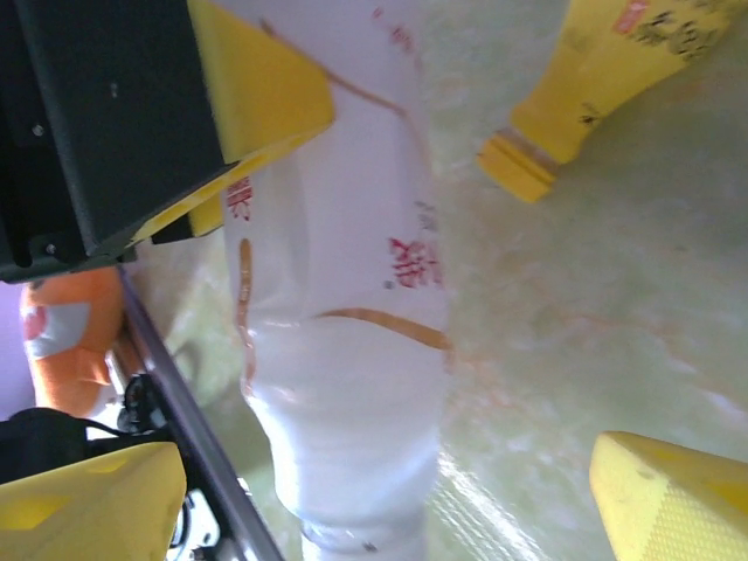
[INFO] lateral correction for the yellow squeeze bottle at (620, 46): Right 10.2 cm
[INFO] depth to the yellow squeeze bottle at (620, 46): 19.2 cm
